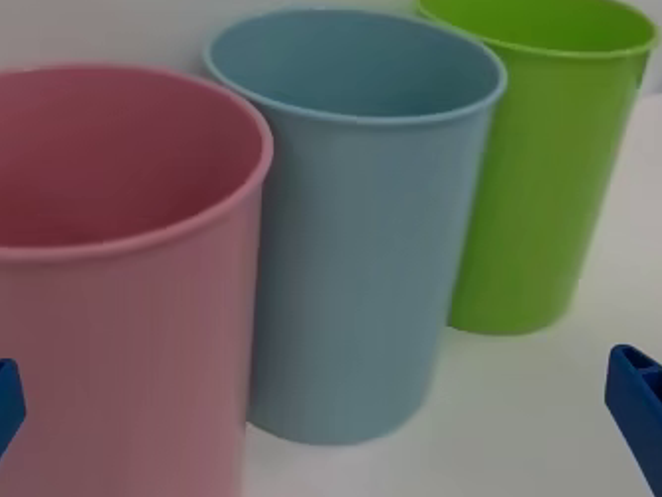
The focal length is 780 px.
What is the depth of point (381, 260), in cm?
40.8
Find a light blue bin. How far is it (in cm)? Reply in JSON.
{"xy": [369, 189], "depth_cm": 38.2}
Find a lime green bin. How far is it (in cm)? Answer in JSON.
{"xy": [573, 76], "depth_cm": 46.5}
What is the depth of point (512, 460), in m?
0.475
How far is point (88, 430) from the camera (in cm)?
30.4
